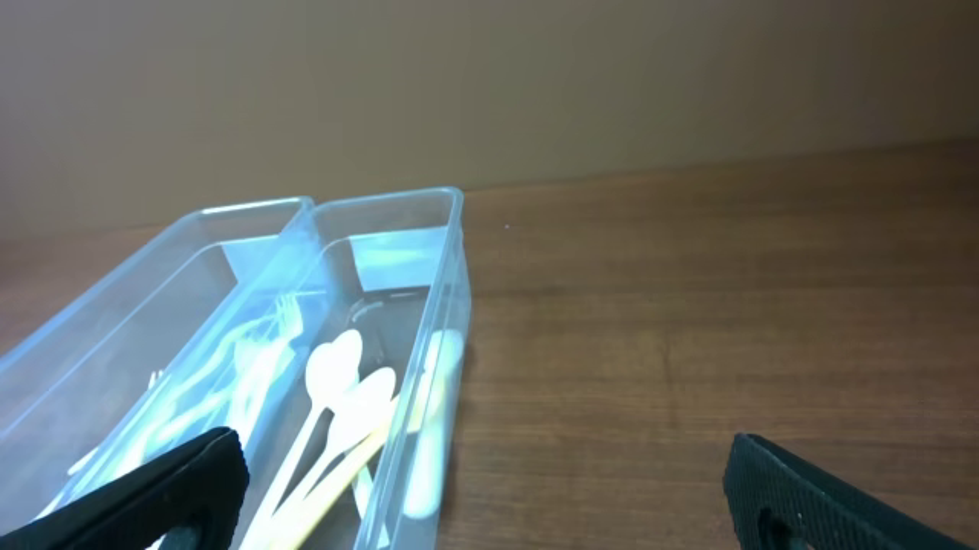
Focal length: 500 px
Prompt: lateral delta fingertips to the container at x=107, y=359
(Unit: cm)
Response: From here, 28.4 cm left.

Prompt: To grab the white spoon at x=334, y=358, do I steer left or right?
Response: Hmm, left.

Prompt: Work out how far the container at x=107, y=359 is from the camera's viewpoint. (Unit: cm)
Response: Maybe 36.8 cm.

